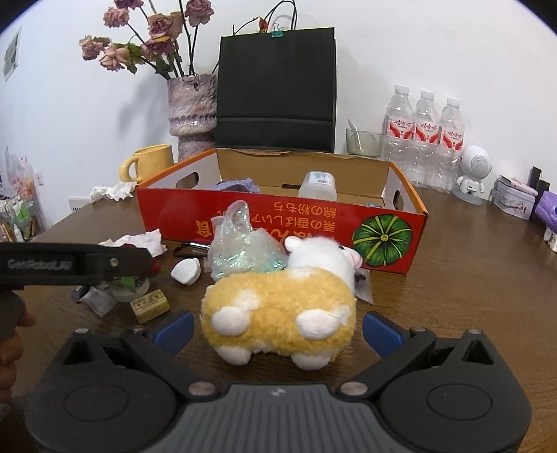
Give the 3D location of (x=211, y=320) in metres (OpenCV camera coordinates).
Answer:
(-0.041, 0.042, 0.148)

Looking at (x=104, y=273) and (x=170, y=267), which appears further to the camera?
(x=170, y=267)

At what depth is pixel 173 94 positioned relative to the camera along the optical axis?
0.49m

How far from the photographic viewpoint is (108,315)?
0.20 metres

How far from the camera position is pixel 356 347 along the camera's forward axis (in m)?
0.18

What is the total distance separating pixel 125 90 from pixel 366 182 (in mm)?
819

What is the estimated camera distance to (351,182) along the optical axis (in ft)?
1.43

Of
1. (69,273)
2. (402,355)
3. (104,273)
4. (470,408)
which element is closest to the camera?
(470,408)

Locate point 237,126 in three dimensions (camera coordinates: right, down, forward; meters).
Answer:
(-0.090, -0.270, 0.512)

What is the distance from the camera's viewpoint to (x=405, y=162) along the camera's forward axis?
0.51 meters

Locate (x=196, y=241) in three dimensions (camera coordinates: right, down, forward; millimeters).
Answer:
(-98, -12, 298)

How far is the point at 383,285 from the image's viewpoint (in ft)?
0.79

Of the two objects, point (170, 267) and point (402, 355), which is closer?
point (402, 355)

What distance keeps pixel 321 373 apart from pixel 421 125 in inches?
20.96

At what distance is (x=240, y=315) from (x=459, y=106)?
2.018ft

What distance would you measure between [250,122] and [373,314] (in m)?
0.50

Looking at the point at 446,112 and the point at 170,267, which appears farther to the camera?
the point at 446,112

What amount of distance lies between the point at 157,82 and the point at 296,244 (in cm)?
74.3

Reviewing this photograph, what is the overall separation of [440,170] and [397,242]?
0.40 metres

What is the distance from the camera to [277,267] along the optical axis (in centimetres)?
20.8

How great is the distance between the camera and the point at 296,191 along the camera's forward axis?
0.46 m

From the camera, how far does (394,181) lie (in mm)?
363

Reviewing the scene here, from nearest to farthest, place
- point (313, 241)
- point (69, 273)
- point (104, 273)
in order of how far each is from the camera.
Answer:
point (69, 273) < point (104, 273) < point (313, 241)
